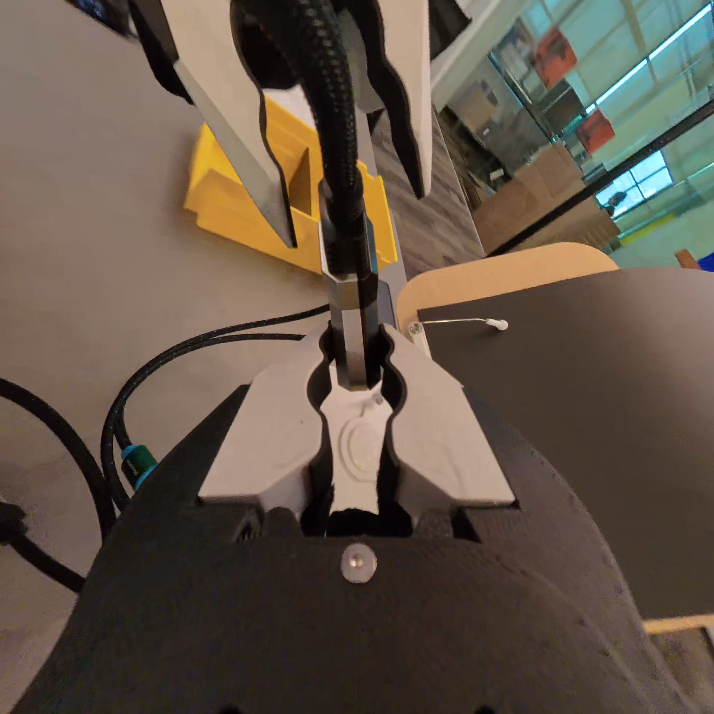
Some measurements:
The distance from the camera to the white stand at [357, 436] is 41.4 centimetres.
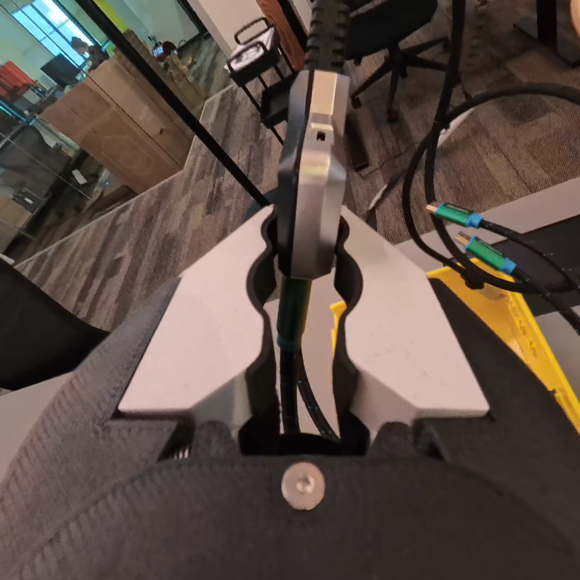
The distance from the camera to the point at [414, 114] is 179.2 centimetres.
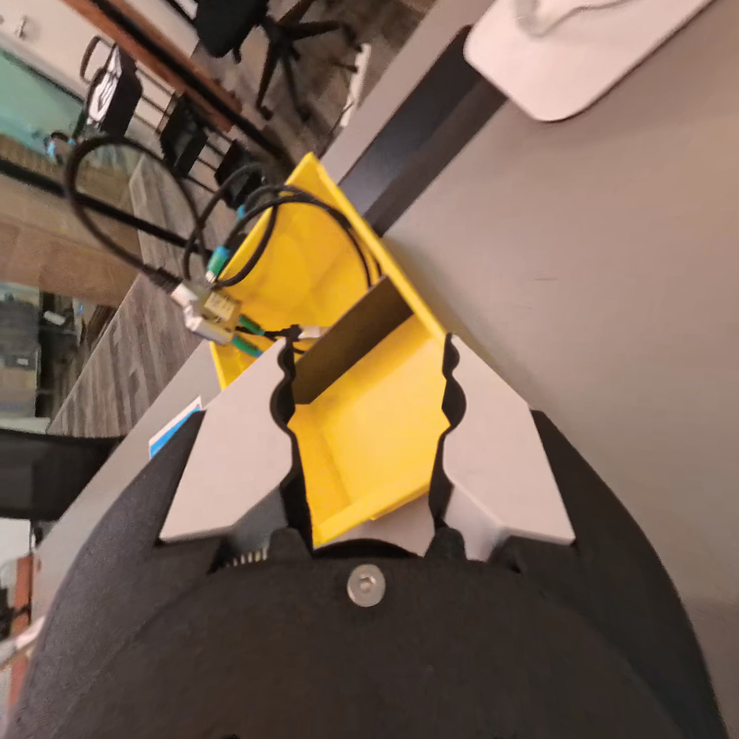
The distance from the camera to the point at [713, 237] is 19.9 centimetres.
